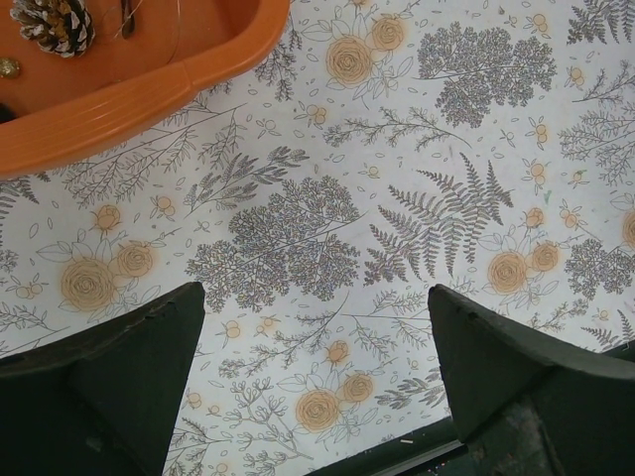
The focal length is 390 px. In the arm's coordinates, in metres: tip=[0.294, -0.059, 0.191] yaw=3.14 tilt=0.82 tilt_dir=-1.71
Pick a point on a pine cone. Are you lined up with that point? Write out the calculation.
Pine cone: pixel (58, 24)
Going straight down, the gripper lands at: (284, 251)
Error right in the picture ≈ -0.151 m
Error up in the picture ≈ 0.152 m
Picture right, in the arm's axes = (cos(yaw), sin(yaw)) = (cos(3.14), sin(3.14)) = (-1.000, 0.002)
Picture up, in the arm's axes = (-sin(yaw), cos(yaw)) = (-0.002, -1.000)
Move = error right × picture right + error up × picture up = -0.151 × (-1.000, 0.002) + 0.152 × (-0.002, -1.000) = (0.151, -0.152) m
New position = tip + move = (0.294, -0.059) + (0.151, -0.152) = (0.445, -0.211) m
Distance to move = √(0.151² + (-0.152)²) = 0.214 m
Lined up (within 0.02 m)? 0.214 ≥ 0.02, so no
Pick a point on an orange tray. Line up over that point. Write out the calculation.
Orange tray: pixel (77, 106)
Going straight down, the gripper lands at: (284, 251)
Error right in the picture ≈ -0.112 m
Error up in the picture ≈ 0.084 m
Picture right, in the arm's axes = (cos(yaw), sin(yaw)) = (cos(3.14), sin(3.14)) = (-1.000, 0.002)
Picture up, in the arm's axes = (-sin(yaw), cos(yaw)) = (-0.002, -1.000)
Move = error right × picture right + error up × picture up = -0.112 × (-1.000, 0.002) + 0.084 × (-0.002, -1.000) = (0.112, -0.084) m
New position = tip + move = (0.294, -0.059) + (0.112, -0.084) = (0.406, -0.143) m
Distance to move = √(0.112² + (-0.084)²) = 0.140 m
Lined up to begin with (within 0.02 m)? 0.140 ≥ 0.02, so no
